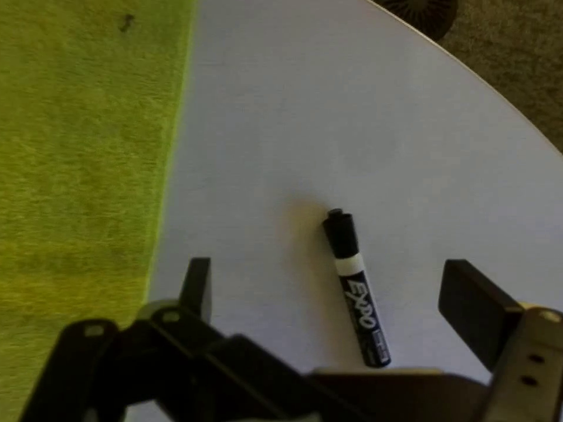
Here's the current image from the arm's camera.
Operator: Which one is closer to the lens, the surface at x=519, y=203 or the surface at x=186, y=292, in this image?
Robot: The surface at x=186, y=292.
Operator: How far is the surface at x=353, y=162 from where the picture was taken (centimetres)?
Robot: 26.9 cm.
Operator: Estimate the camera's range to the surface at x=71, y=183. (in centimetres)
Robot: 22.4 cm.
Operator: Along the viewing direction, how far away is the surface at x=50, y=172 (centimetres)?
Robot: 22.0 cm.
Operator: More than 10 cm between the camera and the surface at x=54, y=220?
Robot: Yes.
